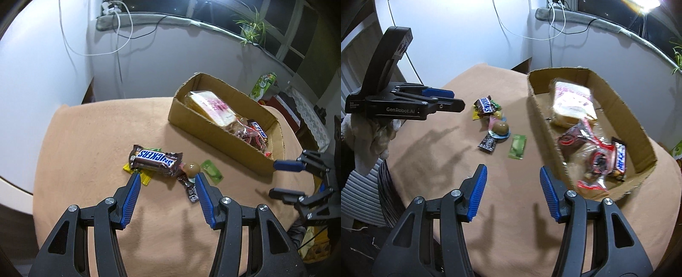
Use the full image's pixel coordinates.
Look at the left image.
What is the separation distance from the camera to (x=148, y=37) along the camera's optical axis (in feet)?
1.51

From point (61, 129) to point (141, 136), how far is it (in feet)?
0.61

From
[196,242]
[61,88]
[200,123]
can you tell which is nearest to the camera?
[196,242]

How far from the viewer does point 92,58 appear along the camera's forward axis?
0.47 m

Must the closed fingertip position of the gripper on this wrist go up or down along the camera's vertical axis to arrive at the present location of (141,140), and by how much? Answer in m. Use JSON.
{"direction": "up", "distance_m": 0.036}

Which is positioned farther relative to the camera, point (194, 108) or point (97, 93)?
point (97, 93)

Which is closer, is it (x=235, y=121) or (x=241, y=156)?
(x=241, y=156)

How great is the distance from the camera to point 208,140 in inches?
9.37

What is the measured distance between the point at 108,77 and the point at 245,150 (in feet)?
2.29

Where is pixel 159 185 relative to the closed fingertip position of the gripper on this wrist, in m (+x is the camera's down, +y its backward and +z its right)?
(0.034, -0.062, -0.014)

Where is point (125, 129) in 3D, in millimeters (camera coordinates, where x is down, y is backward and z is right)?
(-24, -241, -82)

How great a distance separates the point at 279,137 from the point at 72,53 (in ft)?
2.20

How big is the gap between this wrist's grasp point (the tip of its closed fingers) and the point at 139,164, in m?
0.07

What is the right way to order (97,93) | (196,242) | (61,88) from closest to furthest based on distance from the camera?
(196,242), (61,88), (97,93)

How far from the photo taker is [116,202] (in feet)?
0.24

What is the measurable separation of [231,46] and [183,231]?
83.4 centimetres

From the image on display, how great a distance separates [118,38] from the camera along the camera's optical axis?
42.8 centimetres

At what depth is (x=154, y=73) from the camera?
0.64 meters

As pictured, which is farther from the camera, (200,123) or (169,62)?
(169,62)

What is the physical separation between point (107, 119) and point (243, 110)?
0.34 metres

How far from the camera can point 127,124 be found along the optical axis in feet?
0.81

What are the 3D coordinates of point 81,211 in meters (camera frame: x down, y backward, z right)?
(0.047, -0.064, -0.058)

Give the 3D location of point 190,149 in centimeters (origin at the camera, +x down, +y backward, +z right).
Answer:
(1.5, -24.0, 4.2)

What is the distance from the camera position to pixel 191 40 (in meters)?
0.50

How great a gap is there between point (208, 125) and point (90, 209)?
194mm

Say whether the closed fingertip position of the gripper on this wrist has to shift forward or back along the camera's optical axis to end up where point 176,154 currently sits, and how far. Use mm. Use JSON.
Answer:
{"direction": "forward", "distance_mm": 63}

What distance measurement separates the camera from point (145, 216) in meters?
0.16
